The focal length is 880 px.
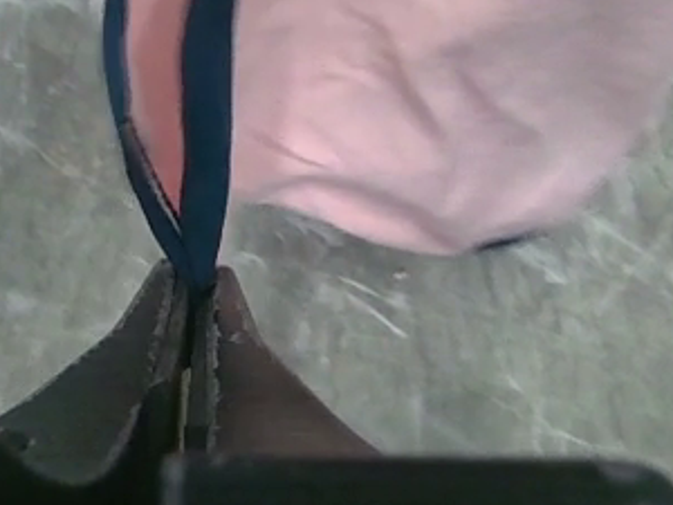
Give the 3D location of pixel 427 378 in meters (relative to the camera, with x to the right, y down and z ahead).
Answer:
(0.030, 0.042, 0.311)

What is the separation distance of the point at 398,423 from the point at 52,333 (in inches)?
4.79

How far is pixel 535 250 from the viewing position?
334 millimetres

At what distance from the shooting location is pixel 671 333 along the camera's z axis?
1.080 ft

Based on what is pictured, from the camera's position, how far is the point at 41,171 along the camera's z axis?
0.32 m

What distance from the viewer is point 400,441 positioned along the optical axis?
30.1cm

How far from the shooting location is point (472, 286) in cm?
32.6

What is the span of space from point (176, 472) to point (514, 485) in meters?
0.01

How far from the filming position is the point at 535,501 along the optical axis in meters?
0.03

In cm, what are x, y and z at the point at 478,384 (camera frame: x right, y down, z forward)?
(4.8, 4.5, 31.2)

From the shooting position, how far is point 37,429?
0.255ft

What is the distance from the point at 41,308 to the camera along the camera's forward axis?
30.1cm

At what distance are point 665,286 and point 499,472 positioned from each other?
0.32m

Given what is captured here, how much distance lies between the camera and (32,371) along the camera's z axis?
0.960 feet

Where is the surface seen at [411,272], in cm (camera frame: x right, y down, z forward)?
(2.6, 0.7, 32.4)
